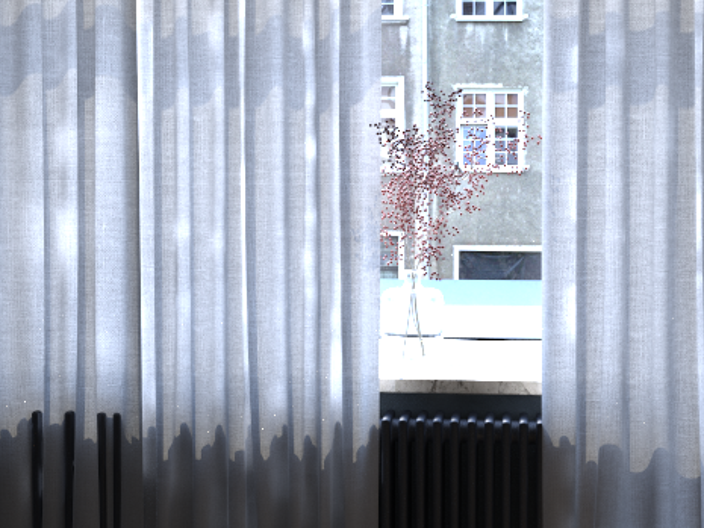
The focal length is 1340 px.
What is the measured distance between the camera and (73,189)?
3.72 m

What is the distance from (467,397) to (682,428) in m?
0.61

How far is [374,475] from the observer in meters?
3.64

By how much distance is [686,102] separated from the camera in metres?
3.39

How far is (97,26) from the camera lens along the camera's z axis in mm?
3656

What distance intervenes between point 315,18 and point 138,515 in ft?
4.67

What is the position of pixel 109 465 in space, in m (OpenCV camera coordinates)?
(-0.67, 0.55, 3.76)

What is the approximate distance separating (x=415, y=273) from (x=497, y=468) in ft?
1.93

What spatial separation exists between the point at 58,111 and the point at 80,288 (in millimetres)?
487

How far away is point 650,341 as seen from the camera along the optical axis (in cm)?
348

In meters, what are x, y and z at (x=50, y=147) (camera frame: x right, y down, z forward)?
(-0.82, -0.32, 3.67)

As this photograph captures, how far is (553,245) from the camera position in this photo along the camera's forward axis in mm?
3503

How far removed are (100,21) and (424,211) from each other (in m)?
1.03

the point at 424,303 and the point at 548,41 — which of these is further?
the point at 424,303

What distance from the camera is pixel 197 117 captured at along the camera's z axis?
357cm

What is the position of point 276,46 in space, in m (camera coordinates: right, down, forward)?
(-0.20, -0.58, 3.57)

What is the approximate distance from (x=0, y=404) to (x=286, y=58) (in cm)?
124

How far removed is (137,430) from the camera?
12.1ft

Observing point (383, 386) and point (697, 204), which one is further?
point (383, 386)

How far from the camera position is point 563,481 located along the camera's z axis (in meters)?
3.56

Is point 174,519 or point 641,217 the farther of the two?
point 174,519
